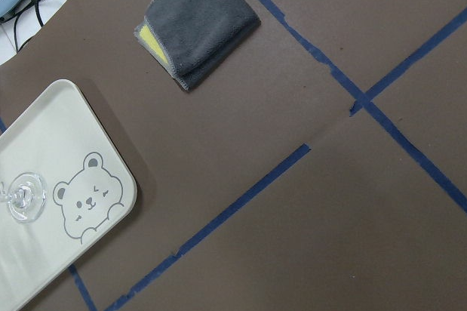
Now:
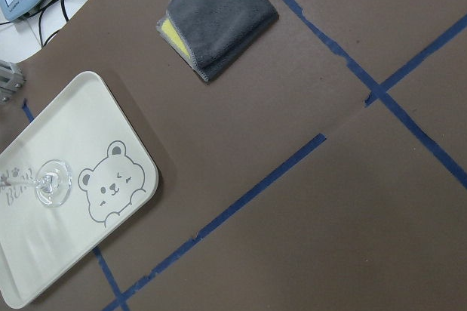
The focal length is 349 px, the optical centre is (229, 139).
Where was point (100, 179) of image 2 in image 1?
[76, 192]
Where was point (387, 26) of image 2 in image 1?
[371, 33]
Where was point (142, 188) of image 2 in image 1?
[120, 202]
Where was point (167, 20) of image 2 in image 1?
[145, 25]
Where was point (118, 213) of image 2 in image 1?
[95, 228]
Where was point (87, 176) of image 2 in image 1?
[62, 189]
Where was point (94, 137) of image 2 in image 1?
[70, 149]
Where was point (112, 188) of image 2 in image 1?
[89, 202]
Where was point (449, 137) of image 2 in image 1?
[435, 147]
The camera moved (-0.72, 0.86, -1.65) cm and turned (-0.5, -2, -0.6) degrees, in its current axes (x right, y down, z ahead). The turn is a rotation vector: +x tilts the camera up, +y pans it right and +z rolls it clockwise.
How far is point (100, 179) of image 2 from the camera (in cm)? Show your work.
Same point in image 1: (76, 192)
Lens distortion: small
With the camera's turn undone = (76, 192) rotated by (0.5, 2, 0.6) degrees = (90, 187)
Disparity in x = 90 - 100 = -10 px
Pixels from centre = 90 - 229 = -139 px
Depth = (focal length * move right - pixels from centre * move ahead) / disparity = (349 * (-0.72) - (-139) * (-1.65)) / (-10) = (-251.28 - 229.35) / (-10) = -480.63 / (-10) = 48.1 cm
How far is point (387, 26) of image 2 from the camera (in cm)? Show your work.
Same point in image 1: (371, 33)
Lens distortion: small
With the camera's turn undone = (371, 33) rotated by (0.5, 2, 0.6) degrees = (387, 30)
Disparity in y = 30 - 26 = 4 px, too small to triangulate
Estimated depth ~ 37.1 cm
